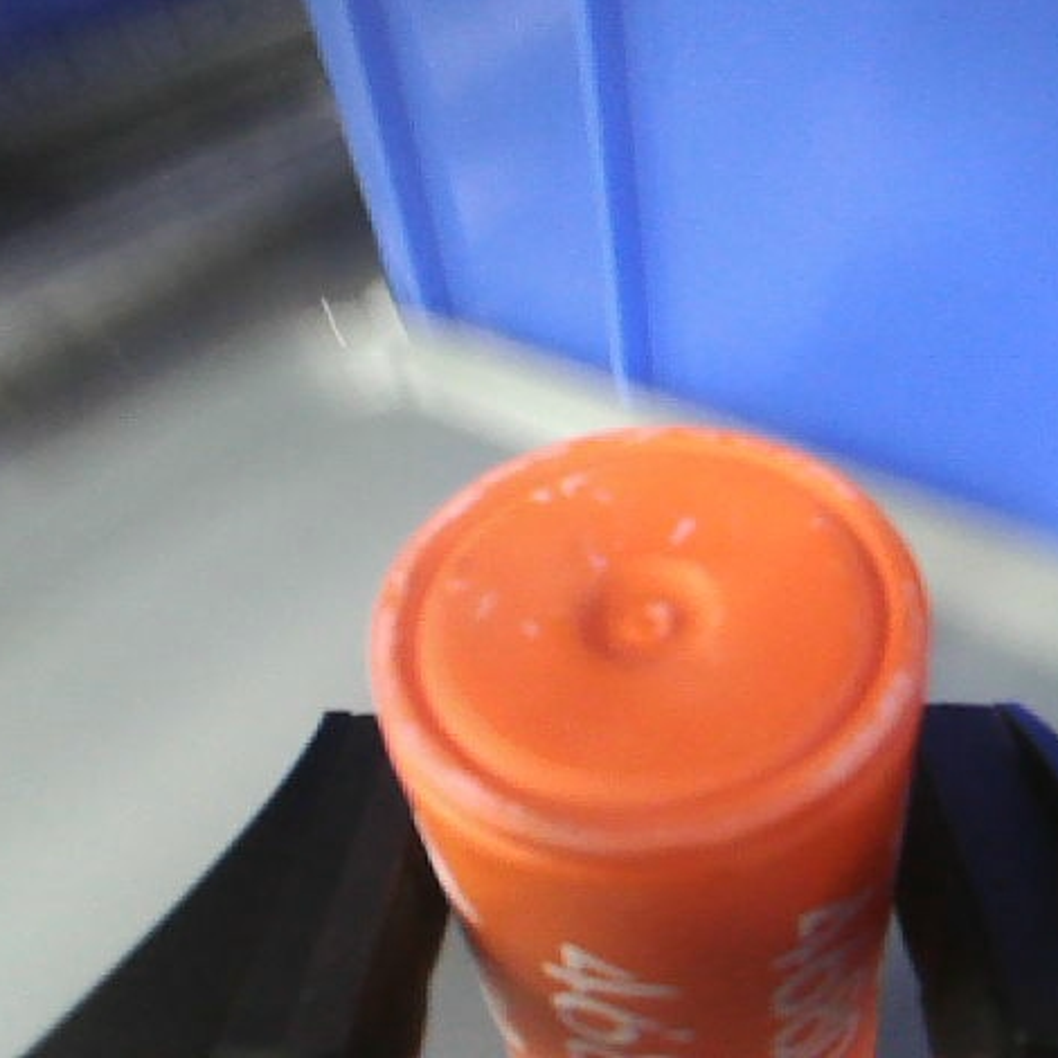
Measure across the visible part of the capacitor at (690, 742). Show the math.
Actual size ~ 3.7 cm
Endpoints: (386, 742), (917, 742)
Apparent size = 917 - 386 = 531 px
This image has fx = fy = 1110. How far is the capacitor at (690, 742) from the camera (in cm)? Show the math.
Depth = focal length * actual size / apparent size = 1110 * 3.7 / 531 = 7.7 cm
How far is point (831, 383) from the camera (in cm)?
23.0
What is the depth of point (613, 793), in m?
0.073
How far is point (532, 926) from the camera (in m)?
0.080
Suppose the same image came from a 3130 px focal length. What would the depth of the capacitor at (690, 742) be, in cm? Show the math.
Depth = focal length * actual size / apparent size = 3130 * 3.7 / 531 = 21.8 cm
